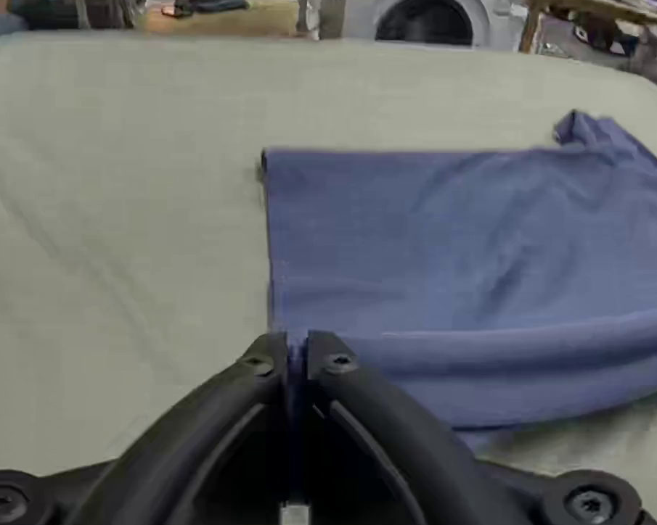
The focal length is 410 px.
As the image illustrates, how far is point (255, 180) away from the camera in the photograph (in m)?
0.447

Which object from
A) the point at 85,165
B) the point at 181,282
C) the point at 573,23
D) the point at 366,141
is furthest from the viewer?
the point at 573,23

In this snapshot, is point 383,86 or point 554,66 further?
point 554,66

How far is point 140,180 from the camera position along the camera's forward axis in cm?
41.9

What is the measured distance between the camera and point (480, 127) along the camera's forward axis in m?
0.599

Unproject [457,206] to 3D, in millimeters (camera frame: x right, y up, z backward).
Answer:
(140, 56, -432)

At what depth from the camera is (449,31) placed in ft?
3.872

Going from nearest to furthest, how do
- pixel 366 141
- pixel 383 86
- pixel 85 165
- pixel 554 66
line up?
pixel 85 165 < pixel 366 141 < pixel 383 86 < pixel 554 66

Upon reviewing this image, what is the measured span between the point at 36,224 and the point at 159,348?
0.199 metres

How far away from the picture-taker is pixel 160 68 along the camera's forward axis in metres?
0.659

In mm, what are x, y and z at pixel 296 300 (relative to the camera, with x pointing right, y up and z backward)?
(-26, -32, -339)

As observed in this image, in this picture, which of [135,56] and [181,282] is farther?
[135,56]

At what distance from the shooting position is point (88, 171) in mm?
416

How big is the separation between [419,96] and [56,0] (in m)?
1.197

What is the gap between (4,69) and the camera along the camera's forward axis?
0.601 m

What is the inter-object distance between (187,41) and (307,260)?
0.696 meters

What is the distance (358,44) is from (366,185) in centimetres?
59.2

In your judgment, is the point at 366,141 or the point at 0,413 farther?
the point at 366,141

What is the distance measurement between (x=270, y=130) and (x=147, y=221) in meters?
0.229

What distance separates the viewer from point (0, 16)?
31.58 inches

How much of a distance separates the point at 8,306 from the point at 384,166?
0.409 meters

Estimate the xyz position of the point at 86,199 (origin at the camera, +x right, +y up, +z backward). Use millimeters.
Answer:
(-255, 56, -384)

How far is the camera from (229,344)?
30.5cm
